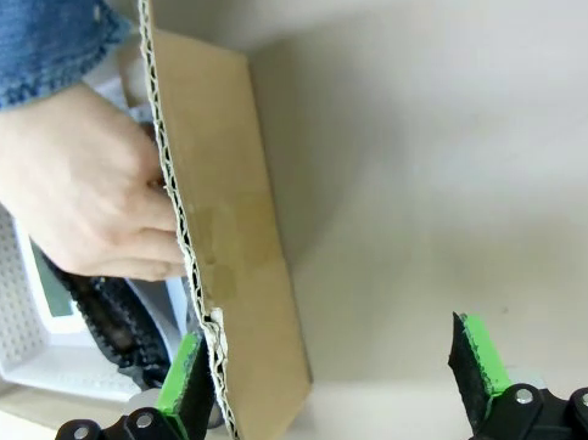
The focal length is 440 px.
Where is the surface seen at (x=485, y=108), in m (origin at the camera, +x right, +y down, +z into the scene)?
(0.112, -0.067, 0.241)

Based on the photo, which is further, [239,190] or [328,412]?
[328,412]

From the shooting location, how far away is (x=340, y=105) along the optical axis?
10.87 inches

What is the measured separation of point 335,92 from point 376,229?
0.299 feet

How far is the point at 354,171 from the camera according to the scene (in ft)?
0.916

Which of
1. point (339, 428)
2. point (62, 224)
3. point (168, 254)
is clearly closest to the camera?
point (62, 224)

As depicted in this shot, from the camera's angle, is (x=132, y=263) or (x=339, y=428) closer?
(x=132, y=263)

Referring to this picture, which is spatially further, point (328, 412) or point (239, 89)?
point (328, 412)

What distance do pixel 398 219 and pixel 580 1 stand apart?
182mm

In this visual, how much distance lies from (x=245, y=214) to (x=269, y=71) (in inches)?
4.06

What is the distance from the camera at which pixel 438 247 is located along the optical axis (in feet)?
0.869

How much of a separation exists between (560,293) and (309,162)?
18.3 cm

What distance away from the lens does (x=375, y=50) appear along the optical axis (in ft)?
0.856

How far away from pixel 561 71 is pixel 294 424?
319mm

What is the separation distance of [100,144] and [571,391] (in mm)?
317

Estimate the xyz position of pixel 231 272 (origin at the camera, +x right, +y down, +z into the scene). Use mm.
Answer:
(-34, 28, 237)

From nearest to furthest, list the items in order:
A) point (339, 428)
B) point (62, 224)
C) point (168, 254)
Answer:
point (62, 224) < point (168, 254) < point (339, 428)

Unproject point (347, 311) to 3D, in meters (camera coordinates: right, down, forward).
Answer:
(0.036, 0.062, 0.296)

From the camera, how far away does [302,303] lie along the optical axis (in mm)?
309

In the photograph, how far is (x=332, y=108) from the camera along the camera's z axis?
27.8cm

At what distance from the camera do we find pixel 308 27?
0.276 metres

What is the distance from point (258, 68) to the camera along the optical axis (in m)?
0.294

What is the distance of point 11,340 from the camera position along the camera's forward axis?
394 mm
